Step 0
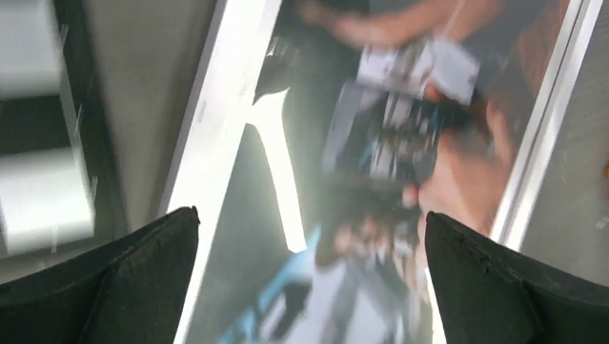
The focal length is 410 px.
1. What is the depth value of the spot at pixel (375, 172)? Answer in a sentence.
The spot at pixel (375, 172) sits about 31 centimeters away.
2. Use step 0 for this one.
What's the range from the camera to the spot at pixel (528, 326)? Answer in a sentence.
It's about 7 centimeters away.
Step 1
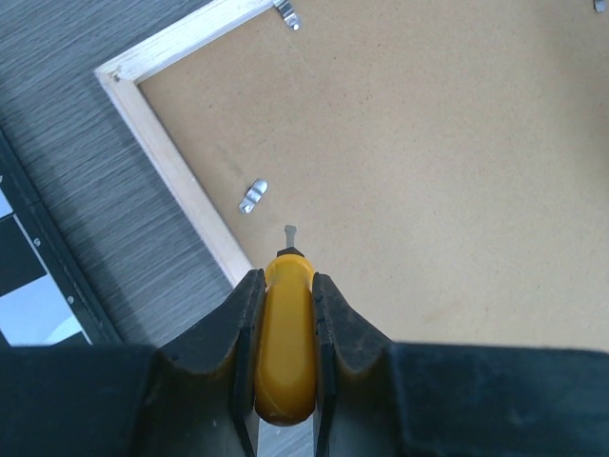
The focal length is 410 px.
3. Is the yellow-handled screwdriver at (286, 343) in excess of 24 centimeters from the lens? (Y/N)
N.
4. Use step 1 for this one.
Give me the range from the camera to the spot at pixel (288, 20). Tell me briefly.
Approximately 24 centimeters.
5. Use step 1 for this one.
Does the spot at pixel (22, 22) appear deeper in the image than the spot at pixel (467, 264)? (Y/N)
N.
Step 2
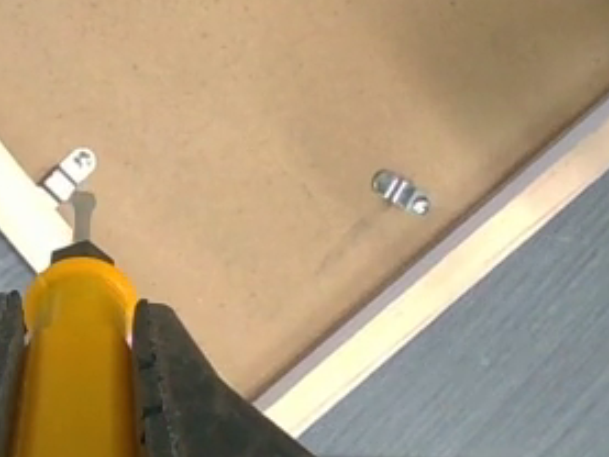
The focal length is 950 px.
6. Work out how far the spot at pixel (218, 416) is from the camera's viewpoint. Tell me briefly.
10 centimeters.
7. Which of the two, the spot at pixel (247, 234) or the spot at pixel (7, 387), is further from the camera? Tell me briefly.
The spot at pixel (247, 234), I'd say.
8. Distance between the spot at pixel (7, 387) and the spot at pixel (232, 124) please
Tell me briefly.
roughly 19 centimeters
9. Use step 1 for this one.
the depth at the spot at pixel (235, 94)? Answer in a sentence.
It's roughly 24 centimeters from the lens.
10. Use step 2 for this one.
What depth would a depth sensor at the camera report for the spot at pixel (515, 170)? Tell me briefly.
About 34 centimeters from the camera.
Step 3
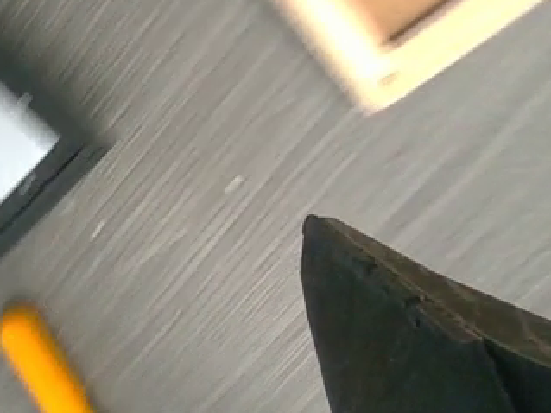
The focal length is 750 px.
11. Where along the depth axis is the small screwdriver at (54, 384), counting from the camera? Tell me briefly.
30 centimeters or so.
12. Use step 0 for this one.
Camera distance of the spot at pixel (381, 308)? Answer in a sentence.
I'd say 33 centimeters.
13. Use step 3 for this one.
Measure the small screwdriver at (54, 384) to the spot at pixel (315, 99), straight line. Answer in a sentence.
That's roughly 15 centimeters.
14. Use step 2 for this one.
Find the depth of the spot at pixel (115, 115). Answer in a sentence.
The camera is 27 centimeters from the spot at pixel (115, 115).
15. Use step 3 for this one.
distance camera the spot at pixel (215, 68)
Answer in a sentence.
That's 27 centimeters.
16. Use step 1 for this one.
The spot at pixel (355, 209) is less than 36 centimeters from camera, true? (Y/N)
Y.
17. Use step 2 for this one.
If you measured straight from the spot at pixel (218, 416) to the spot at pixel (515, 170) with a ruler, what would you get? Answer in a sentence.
It's about 26 centimeters.
